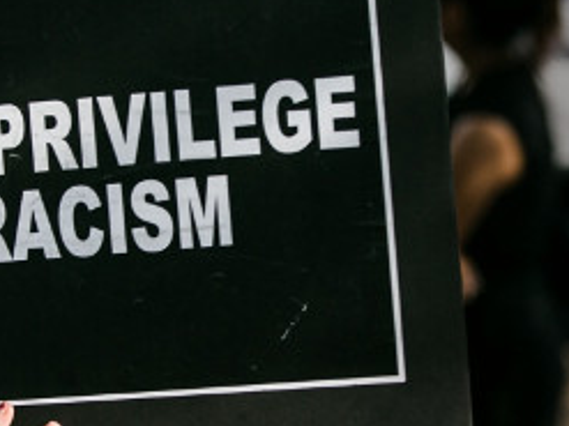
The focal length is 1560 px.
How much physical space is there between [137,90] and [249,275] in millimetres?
202

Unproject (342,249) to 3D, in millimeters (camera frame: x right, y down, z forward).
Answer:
(53, 34, 1443)

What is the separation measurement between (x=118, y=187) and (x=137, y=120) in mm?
65

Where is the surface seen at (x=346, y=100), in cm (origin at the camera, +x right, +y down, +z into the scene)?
(6, -10, 144)

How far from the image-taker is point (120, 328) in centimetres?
146

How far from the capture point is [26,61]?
1.47 metres

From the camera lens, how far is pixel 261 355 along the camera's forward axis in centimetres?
145

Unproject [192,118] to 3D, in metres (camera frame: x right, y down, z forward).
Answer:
(-0.09, -0.09, 1.46)

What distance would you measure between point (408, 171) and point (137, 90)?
26cm

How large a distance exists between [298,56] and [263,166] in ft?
0.35

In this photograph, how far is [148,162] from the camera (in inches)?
57.6

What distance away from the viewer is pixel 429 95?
1434 mm

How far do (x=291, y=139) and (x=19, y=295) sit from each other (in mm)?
296

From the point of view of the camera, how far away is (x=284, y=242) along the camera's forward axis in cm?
145

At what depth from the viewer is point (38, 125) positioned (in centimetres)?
146

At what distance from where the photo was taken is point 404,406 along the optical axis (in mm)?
1435

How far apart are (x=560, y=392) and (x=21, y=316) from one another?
2451 millimetres

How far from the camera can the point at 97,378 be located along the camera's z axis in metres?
1.45
